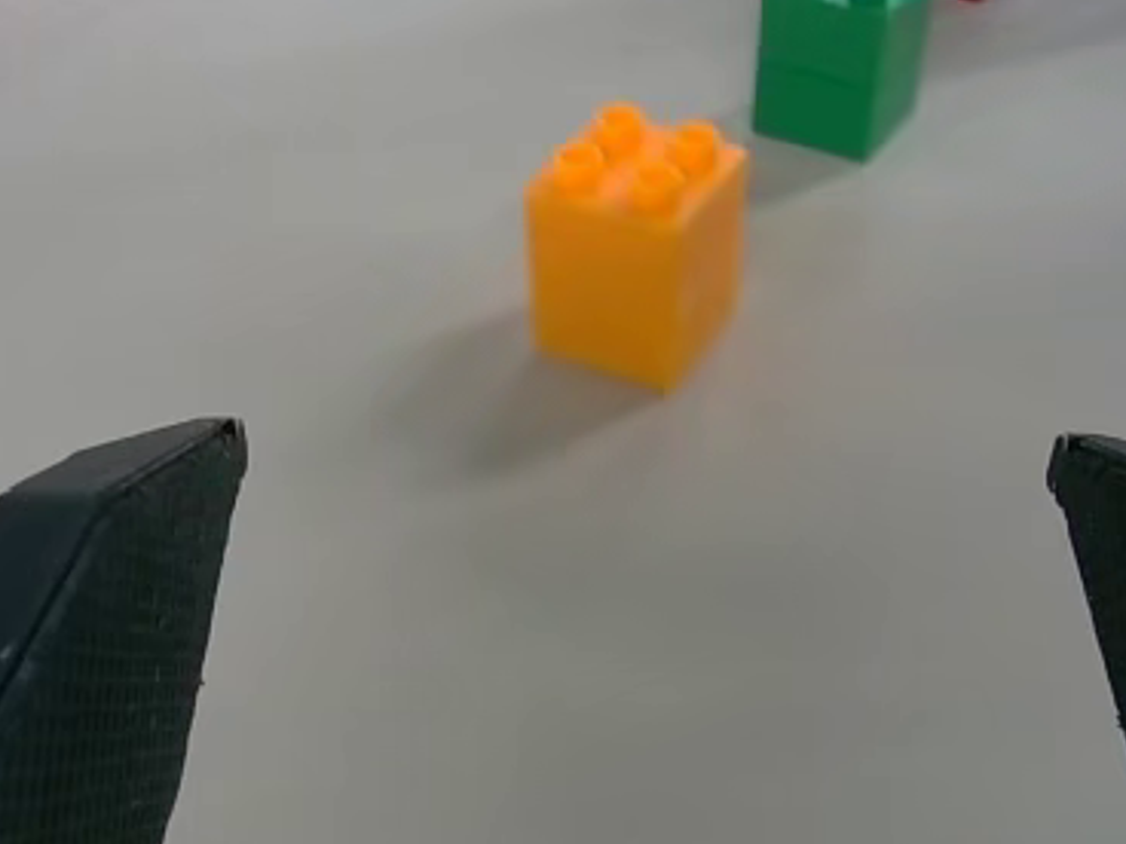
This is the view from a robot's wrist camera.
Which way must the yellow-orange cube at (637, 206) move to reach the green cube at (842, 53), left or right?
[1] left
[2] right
2
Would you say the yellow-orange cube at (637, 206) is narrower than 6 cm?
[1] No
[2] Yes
2
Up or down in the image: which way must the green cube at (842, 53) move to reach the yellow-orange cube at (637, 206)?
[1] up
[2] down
2
